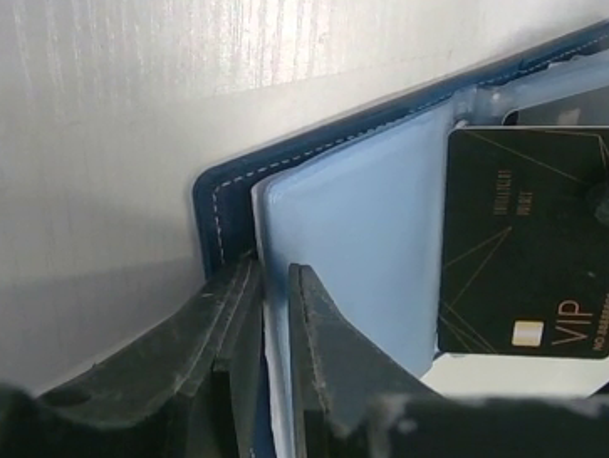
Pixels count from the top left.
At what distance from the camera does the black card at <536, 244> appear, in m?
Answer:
0.192 meters
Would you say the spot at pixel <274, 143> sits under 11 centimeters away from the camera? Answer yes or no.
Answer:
no
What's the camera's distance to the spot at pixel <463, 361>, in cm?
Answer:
25.1 centimeters
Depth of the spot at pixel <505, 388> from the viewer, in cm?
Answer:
29.0 centimeters
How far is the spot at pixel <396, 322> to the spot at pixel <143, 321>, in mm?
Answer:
82 millimeters
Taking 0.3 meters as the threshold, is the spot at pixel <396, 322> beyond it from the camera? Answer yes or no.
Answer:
no
